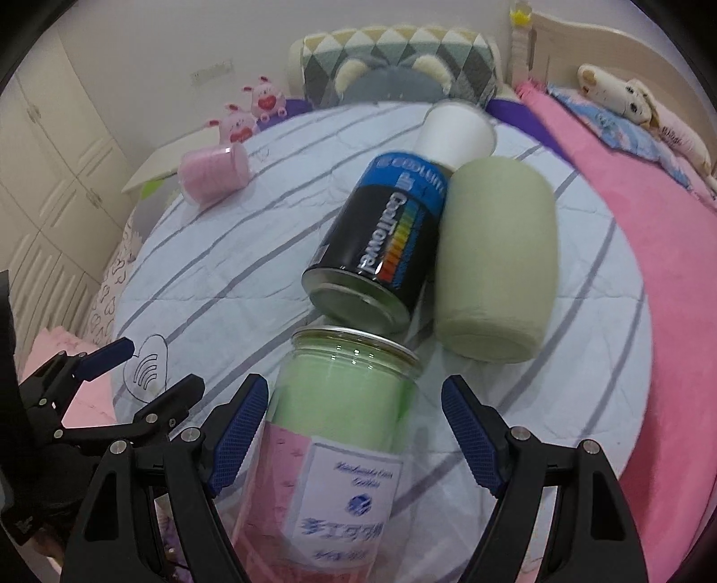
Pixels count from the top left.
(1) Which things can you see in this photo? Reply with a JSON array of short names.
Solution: ["black and blue can", "pale green cylinder", "green and pink container with a white label", "pink cylinder", "white cylinder", "round white table top with grey lines", "pink pig figures", "patterned cushion", "pink bedding", "white cupboard", "black gripper fingers with blue pads"]
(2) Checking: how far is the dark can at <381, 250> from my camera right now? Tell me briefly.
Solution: The camera is 130 mm from the dark can at <381, 250>.
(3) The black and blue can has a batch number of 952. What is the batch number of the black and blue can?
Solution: The batch number of the black and blue can is 952.
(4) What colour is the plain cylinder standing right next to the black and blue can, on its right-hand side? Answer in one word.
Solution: Green
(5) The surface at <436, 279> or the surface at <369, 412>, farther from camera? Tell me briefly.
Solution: The farther one is the surface at <436, 279>.
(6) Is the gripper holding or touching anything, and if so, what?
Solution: The gripper isn't clearly holding anything; its open fingers are on either side of a green and pink container.
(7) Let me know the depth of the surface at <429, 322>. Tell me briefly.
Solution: 170 mm from the camera.
